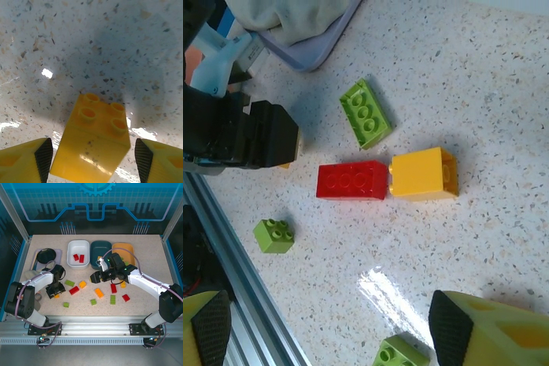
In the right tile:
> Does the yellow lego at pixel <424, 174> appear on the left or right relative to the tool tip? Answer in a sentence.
To reach the yellow lego at pixel <424, 174>, the hand has to go right.
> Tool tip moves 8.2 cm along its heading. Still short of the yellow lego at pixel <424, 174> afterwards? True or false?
true
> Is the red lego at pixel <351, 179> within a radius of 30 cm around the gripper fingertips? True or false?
true
